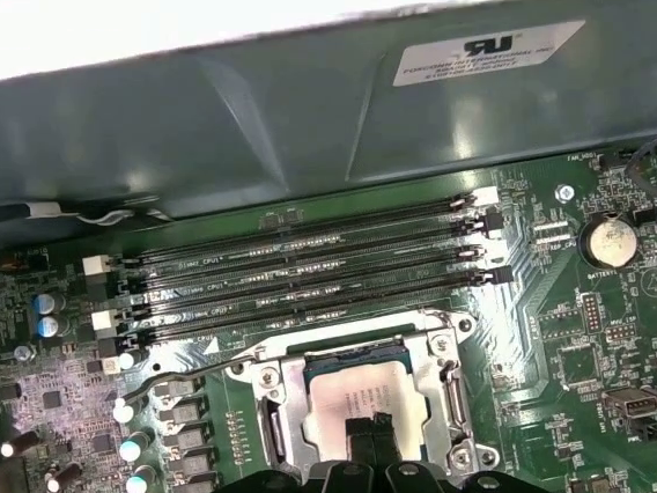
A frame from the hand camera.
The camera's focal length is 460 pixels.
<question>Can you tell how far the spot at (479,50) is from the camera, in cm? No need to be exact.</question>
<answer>8cm</answer>
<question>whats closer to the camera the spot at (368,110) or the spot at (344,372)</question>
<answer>The spot at (368,110)</answer>
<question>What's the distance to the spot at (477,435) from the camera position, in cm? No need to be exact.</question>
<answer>19cm</answer>
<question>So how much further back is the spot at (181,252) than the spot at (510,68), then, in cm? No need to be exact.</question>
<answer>10cm</answer>
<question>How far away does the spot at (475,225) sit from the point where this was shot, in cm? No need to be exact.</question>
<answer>18cm</answer>
